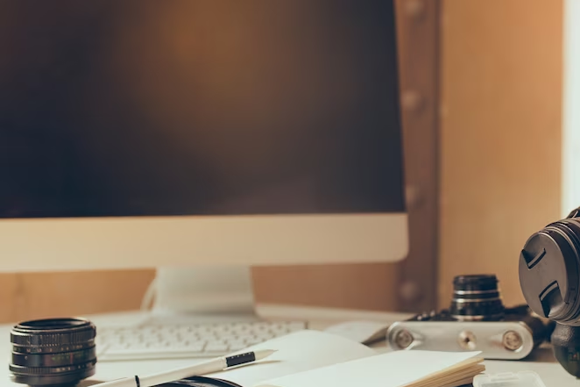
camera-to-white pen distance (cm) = 81.7
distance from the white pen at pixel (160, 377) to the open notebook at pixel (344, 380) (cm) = 13.5
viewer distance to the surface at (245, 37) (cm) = 114.5
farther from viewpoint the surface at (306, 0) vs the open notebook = surface at (306, 0)
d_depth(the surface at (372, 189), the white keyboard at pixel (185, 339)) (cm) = 16.1
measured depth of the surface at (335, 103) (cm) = 115.7
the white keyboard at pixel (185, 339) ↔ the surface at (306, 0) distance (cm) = 37.4
